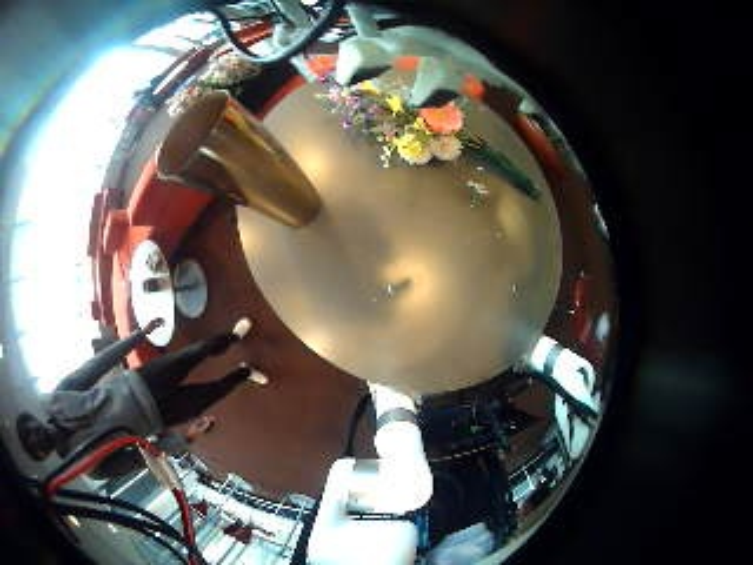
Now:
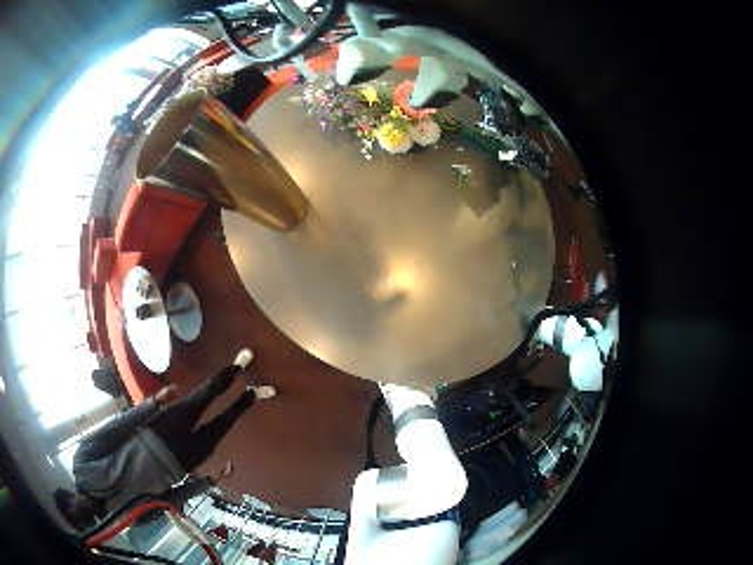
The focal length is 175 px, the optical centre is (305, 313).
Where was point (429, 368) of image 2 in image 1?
[418, 373]
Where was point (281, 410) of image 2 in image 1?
[271, 394]
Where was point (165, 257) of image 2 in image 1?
[177, 234]
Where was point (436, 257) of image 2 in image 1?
[439, 271]
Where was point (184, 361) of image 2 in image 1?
[186, 335]
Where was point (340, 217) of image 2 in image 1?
[351, 219]
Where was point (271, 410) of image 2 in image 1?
[263, 392]
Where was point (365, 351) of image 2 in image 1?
[359, 351]
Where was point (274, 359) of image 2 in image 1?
[271, 339]
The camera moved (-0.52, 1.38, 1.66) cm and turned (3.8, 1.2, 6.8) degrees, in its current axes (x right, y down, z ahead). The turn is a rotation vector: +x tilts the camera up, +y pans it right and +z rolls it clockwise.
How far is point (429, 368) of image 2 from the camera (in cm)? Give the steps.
Same point in image 1: (418, 373)
Lens distortion: too large to triangulate
Depth ≈ 30.9 cm
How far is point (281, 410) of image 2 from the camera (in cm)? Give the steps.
Same point in image 1: (271, 394)
Lens distortion: too large to triangulate
Depth ≈ 147.5 cm
